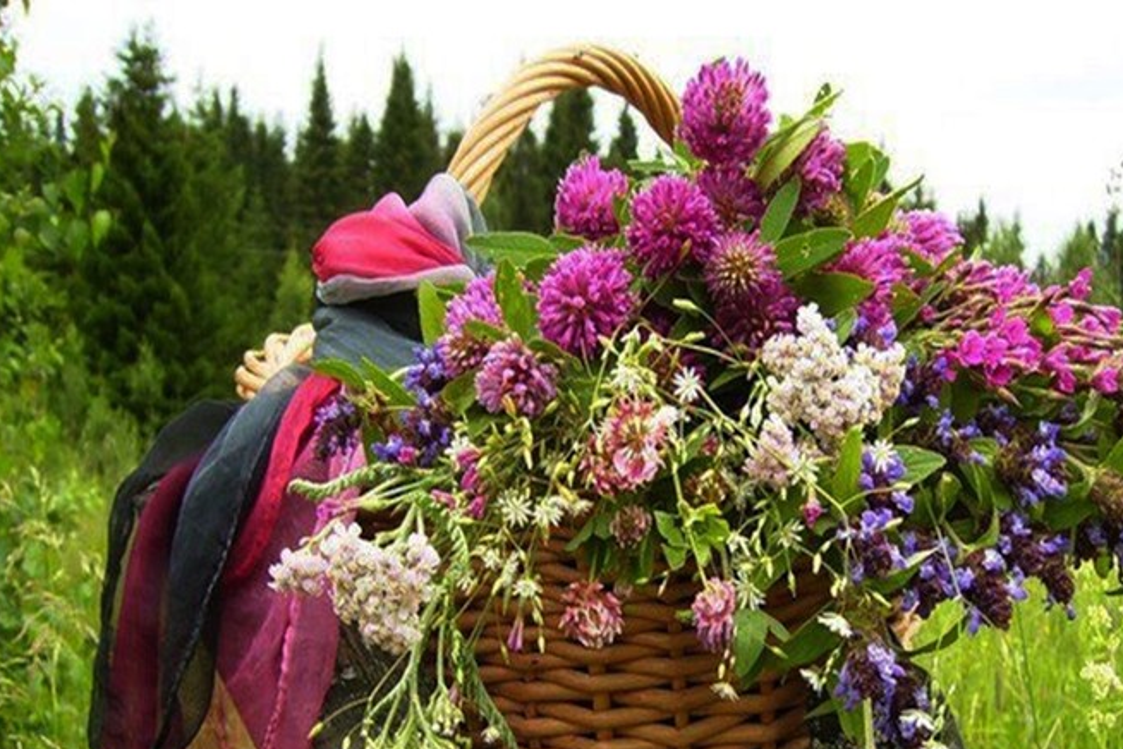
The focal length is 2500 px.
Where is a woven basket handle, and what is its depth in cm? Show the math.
Pixel: (497, 145)
Endpoints: (236, 371), (627, 55)
Size in pixels = √((627 - 236)² + (371 - 55)²) = 503 px
Real size ≈ 27.4 cm
Distance from the camera = focal length × real size / size in pixels = 2500 × 27.4 / 503 = 136.2 cm
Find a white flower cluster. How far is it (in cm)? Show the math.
Pixel: (366, 581)
Endpoints: (282, 554), (428, 602)
Size in pixels = √((428 - 282)² + (602 - 554)²) = 154 px
Real size ≈ 6.5 cm
Distance from the camera = focal length × real size / size in pixels = 2500 × 6.5 / 154 = 105.5 cm
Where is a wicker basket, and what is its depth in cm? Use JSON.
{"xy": [655, 679], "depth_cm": 112.0}
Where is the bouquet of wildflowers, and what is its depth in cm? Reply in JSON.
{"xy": [754, 445], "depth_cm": 107.2}
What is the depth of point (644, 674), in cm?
112.0
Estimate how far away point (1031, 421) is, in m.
1.16
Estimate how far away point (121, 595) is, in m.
1.27
